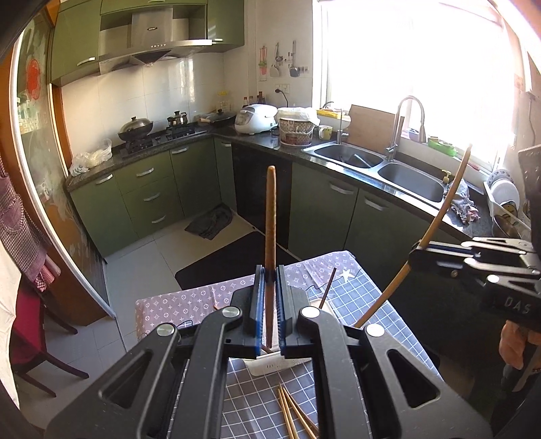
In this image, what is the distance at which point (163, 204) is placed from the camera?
5.209 feet

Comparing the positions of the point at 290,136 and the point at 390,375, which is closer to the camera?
the point at 390,375

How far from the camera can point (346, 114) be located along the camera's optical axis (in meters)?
1.249

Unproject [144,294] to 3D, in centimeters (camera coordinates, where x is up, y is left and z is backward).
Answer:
(-52.5, 89.0, -123.5)

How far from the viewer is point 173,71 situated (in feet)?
4.840

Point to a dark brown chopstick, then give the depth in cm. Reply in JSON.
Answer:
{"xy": [270, 216], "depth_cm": 12.0}

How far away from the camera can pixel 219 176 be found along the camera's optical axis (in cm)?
183.1

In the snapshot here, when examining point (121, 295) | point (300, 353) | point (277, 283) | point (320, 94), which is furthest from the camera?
point (320, 94)

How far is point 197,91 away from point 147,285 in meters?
1.873

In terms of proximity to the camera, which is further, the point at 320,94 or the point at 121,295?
the point at 320,94

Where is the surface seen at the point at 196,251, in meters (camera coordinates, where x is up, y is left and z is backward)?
(-0.242, 0.586, -1.605)

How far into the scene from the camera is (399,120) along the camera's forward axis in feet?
2.893

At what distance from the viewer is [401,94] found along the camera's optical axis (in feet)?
3.118

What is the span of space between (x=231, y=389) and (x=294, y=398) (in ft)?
0.388

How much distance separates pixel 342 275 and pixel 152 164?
4.874ft

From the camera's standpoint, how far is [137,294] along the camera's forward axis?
48.09 inches

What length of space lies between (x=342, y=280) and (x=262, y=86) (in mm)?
1821

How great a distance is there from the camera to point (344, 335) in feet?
0.212
